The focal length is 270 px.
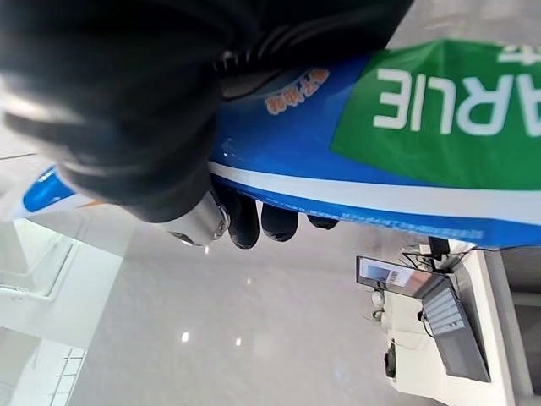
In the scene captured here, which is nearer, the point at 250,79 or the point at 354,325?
the point at 250,79

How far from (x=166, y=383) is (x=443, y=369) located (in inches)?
51.04

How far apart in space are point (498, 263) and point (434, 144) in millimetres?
804

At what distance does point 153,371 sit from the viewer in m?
1.485

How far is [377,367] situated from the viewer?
1253mm

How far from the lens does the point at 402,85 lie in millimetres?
73

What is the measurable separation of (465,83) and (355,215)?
4.2 cm

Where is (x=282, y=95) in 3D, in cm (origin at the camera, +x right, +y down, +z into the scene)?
(0.8, -3.7, 8.3)

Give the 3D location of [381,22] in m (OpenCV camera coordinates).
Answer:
(0.034, -0.053, 0.074)

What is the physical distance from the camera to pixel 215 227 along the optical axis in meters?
0.105

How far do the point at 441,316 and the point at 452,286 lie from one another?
5.65 inches

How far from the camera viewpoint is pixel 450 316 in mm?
750

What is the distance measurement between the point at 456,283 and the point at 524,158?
887 millimetres

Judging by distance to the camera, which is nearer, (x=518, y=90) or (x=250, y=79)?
(x=518, y=90)

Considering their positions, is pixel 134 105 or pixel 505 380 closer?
pixel 134 105

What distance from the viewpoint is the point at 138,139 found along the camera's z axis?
0.064 m

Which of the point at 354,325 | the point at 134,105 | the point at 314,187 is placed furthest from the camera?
the point at 354,325

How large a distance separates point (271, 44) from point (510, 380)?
0.818 meters

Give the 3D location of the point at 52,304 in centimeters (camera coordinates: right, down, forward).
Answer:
(-136.5, 58.9, 179.3)

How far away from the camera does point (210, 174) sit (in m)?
0.094

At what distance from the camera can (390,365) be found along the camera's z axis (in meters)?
1.108

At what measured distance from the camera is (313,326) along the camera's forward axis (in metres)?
1.382

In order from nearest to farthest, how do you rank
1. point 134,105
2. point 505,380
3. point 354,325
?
1. point 134,105
2. point 505,380
3. point 354,325
